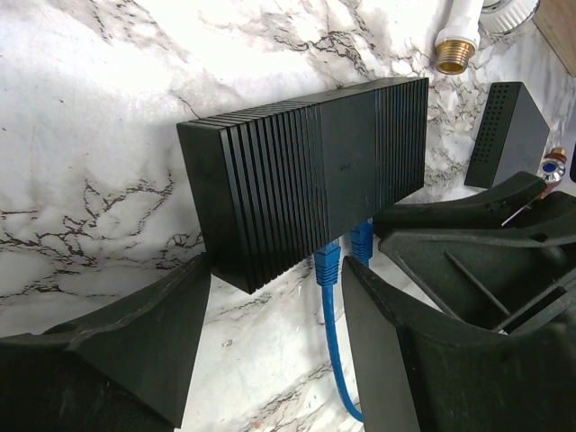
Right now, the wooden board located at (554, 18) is 44 centimeters from the gripper tips.
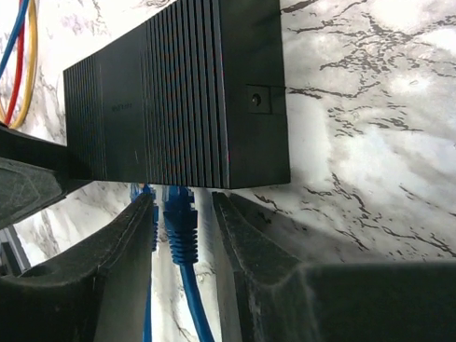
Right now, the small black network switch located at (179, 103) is 4 centimeters from the gripper tips.
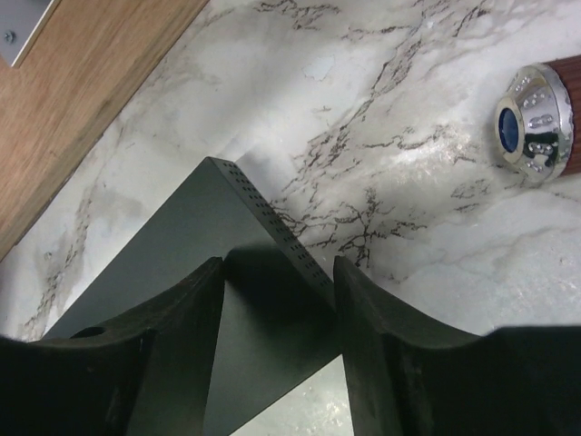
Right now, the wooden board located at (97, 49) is 15 centimeters from the gripper tips.
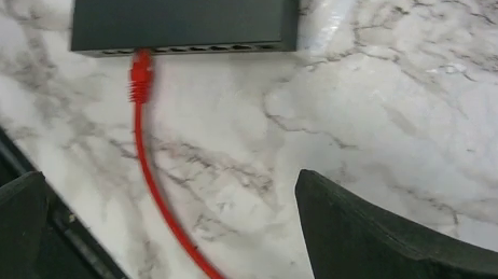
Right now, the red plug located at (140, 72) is 14 centimeters from the gripper tips.
